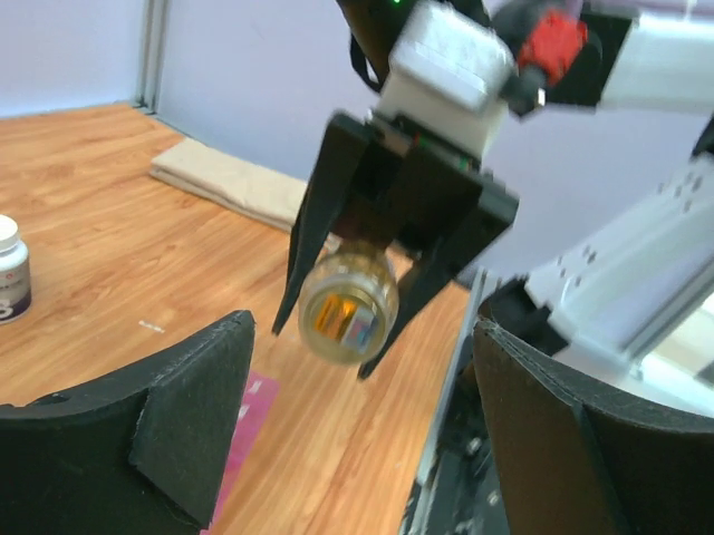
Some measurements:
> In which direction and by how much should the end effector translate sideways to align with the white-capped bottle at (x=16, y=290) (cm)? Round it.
30 to the left
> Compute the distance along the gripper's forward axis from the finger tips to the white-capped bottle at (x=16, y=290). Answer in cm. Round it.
13
